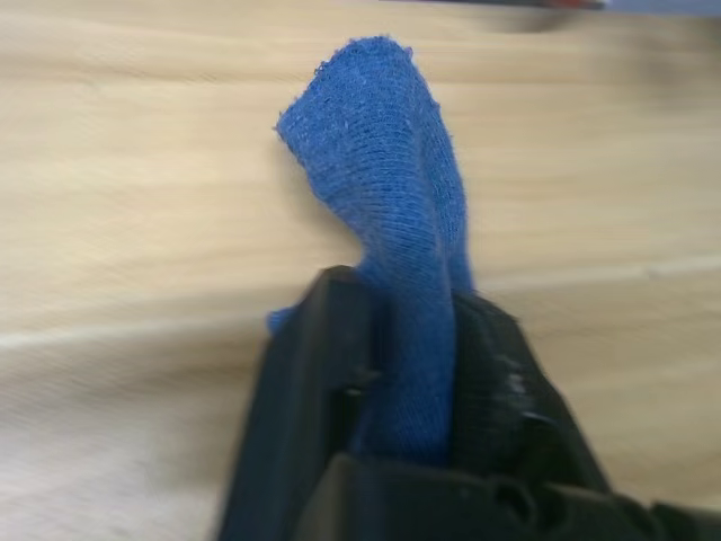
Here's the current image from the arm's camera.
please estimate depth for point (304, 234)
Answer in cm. It's 12.0 cm away.
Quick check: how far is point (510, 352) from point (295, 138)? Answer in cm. Roughly 7.0 cm.
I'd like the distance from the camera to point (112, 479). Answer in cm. 9.2 cm or so.
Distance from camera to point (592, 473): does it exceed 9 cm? No
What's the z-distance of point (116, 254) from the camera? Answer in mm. It's 112 mm away.
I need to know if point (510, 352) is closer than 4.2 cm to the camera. No
